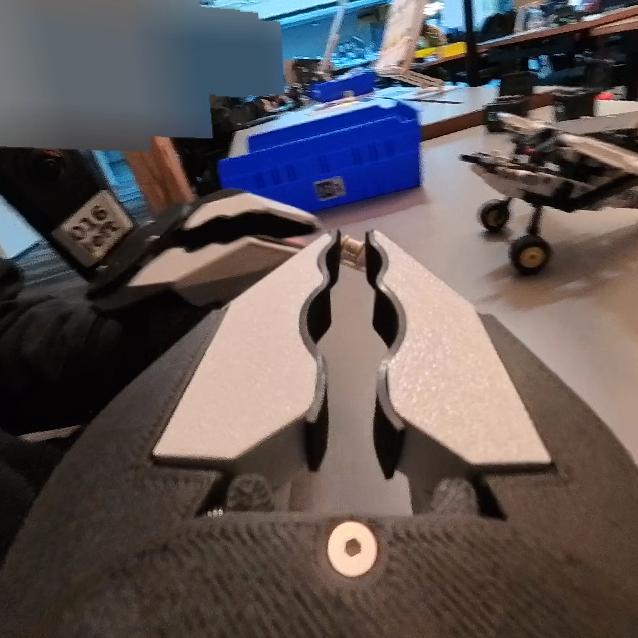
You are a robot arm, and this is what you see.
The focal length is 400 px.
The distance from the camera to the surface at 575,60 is 259 centimetres.
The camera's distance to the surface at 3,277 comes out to 37 centimetres.
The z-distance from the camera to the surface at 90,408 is 34 centimetres.
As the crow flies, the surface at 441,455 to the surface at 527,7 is 317 centimetres.
